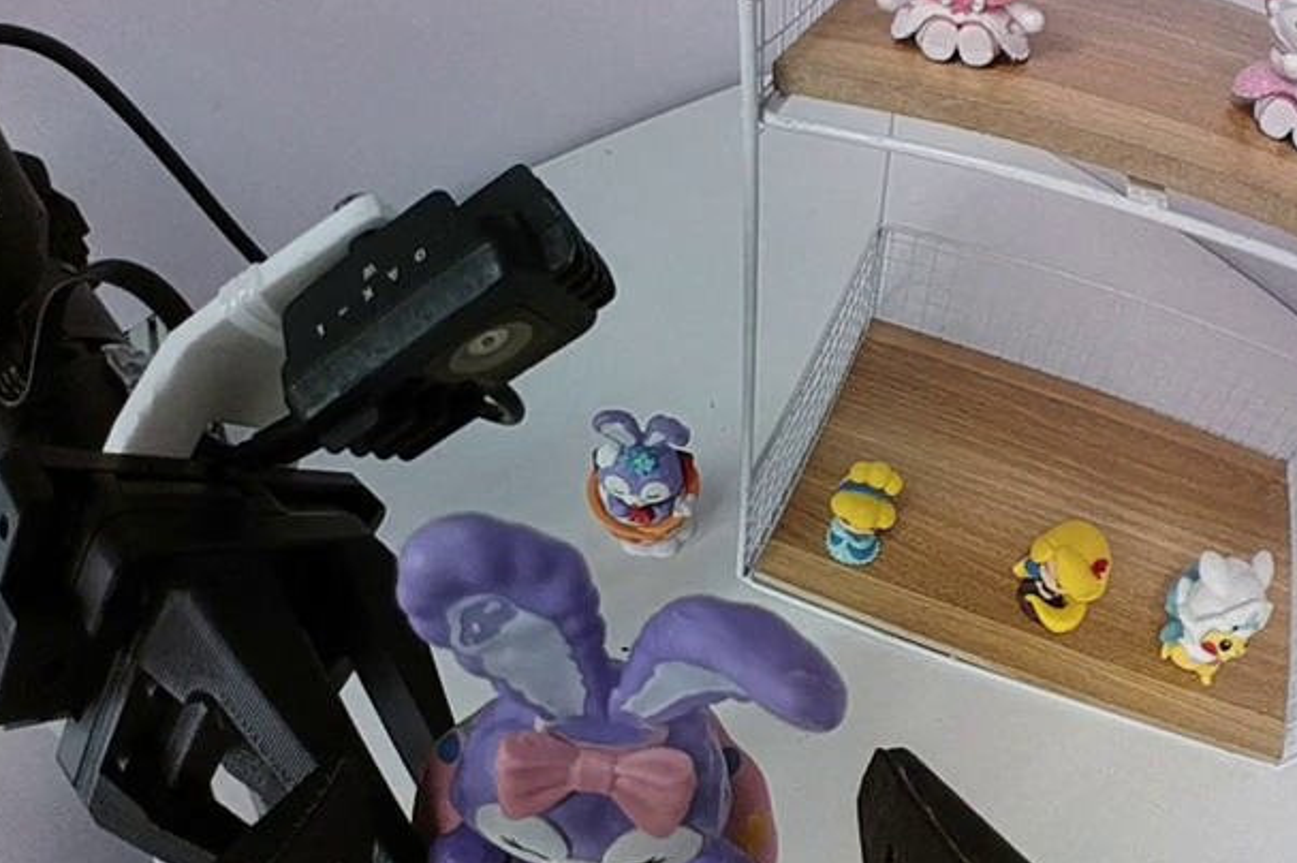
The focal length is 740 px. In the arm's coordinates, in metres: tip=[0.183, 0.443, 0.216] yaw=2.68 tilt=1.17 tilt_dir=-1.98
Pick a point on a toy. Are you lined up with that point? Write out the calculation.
Toy: pixel (595, 793)
Going straight down, the gripper lands at: (614, 800)
Gap right in the picture ≈ 0.000 m
Gap up in the picture ≈ -0.001 m
Picture right, in the arm's axes = (cos(yaw), sin(yaw)) = (cos(2.68), sin(2.68)) = (-0.895, 0.445)
Picture up, in the arm's axes = (-sin(yaw), cos(yaw)) = (-0.445, -0.895)
Move = gap right × picture right + gap up × picture up = 0.000 × (-0.895, 0.445) + (-0.001) × (-0.445, -0.895) = (0.000, 0.001) m
Target = tip + move = (0.183, 0.443) + (0.000, 0.001) = (0.183, 0.444) m
Distance to move = √(0.000² + 0.001²) = 0.001 m
Lined up (within 0.02 m)? 0.001 < 0.02, so yes
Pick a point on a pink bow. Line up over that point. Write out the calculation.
Pink bow: pixel (541, 767)
Going straight down, the gripper lands at: (614, 800)
Gap right in the picture ≈ -0.006 m
Gap up in the picture ≈ 0.001 m
Picture right, in the arm's axes = (cos(yaw), sin(yaw)) = (cos(2.68), sin(2.68)) = (-0.895, 0.445)
Picture up, in the arm's axes = (-sin(yaw), cos(yaw)) = (-0.445, -0.895)
Move = gap right × picture right + gap up × picture up = -0.006 × (-0.895, 0.445) + 0.001 × (-0.445, -0.895) = (0.005, -0.004) m
Target = tip + move = (0.183, 0.443) + (0.005, -0.004) = (0.188, 0.439) m
Distance to move = √(0.005² + (-0.004)²) = 0.006 m
Lined up to begin with (within 0.02 m)? 0.006 < 0.02, so yes
